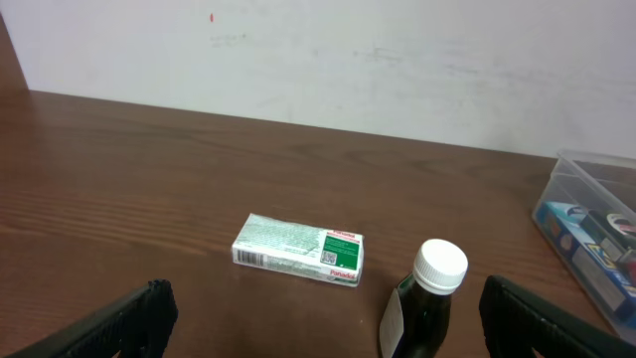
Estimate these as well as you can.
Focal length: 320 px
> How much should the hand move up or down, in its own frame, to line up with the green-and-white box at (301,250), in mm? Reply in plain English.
It's 121 mm down.
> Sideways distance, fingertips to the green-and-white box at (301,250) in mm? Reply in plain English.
Close to 18 mm left.
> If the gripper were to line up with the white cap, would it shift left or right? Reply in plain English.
Easy: right.
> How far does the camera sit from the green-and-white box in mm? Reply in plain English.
Somewhere near 304 mm.
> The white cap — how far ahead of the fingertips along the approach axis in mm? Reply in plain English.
About 79 mm along the axis.
